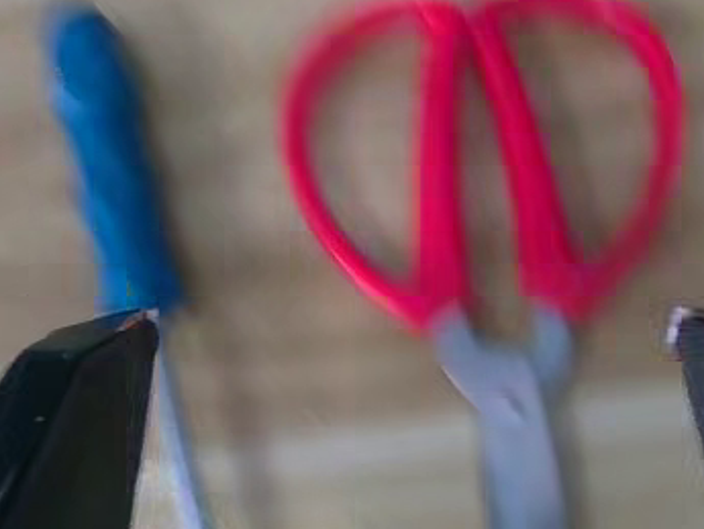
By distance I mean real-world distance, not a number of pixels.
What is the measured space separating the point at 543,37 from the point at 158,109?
86mm

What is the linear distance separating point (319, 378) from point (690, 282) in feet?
0.243

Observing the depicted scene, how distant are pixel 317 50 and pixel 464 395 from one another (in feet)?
0.268

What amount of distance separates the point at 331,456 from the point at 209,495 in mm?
26

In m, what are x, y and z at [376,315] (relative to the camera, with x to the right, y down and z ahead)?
(0.005, 0.010, 0.163)

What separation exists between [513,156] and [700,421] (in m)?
0.078

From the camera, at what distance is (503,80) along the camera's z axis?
0.166m

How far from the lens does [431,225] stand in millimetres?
162

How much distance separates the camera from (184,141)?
0.177m

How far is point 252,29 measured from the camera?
7.25 inches

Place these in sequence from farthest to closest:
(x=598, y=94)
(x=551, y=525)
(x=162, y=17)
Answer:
(x=162, y=17), (x=598, y=94), (x=551, y=525)

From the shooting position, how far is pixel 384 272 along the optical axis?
165mm

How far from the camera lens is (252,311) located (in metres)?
0.167

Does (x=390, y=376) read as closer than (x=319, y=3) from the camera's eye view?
Yes

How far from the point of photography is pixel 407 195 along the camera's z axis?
0.169m

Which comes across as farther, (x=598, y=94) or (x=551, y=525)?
(x=598, y=94)

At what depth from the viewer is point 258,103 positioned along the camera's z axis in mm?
177

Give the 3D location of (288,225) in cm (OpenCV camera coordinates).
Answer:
(-1.3, -0.8, 17.0)

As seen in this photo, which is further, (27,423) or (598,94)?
(598,94)

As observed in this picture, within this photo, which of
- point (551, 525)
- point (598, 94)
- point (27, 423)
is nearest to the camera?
point (27, 423)

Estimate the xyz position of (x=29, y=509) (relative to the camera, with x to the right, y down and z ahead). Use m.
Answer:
(-0.027, 0.020, 0.066)

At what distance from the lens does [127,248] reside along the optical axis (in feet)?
0.542
